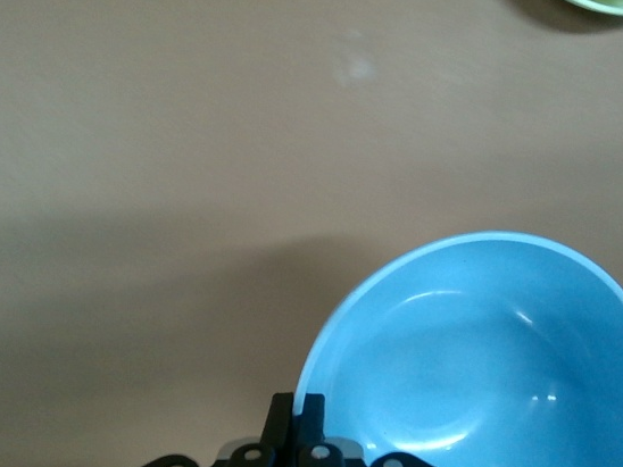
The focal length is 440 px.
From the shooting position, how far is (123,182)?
0.904 feet

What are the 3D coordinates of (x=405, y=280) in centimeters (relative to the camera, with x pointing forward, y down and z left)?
(17.0, 1.8, -3.7)

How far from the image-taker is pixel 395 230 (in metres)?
0.294

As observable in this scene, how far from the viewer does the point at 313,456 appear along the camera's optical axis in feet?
0.372

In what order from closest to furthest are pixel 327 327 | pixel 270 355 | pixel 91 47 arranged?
pixel 327 327 < pixel 91 47 < pixel 270 355

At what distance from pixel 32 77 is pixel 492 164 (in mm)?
287

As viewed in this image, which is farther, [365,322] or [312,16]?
[312,16]

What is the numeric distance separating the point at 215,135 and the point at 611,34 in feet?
0.856

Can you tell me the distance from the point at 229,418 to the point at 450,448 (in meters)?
0.177

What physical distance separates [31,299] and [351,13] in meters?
0.269

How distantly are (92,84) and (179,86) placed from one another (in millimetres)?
50

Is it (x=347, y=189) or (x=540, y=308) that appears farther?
(x=347, y=189)

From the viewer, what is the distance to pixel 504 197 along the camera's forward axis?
0.967ft

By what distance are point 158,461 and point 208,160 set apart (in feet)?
0.649

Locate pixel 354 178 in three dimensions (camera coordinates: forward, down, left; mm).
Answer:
(286, -35, -28)

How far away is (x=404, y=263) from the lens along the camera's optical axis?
139 mm

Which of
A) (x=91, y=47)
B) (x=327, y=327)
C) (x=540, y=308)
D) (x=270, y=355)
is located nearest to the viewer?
(x=327, y=327)

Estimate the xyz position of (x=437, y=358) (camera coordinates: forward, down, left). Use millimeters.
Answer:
(182, 53, -53)

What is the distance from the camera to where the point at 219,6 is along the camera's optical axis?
0.264 meters

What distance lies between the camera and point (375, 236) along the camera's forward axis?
294 mm

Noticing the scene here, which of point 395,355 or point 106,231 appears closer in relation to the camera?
point 395,355

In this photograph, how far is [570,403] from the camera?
0.554ft

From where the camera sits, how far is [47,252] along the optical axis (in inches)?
11.01
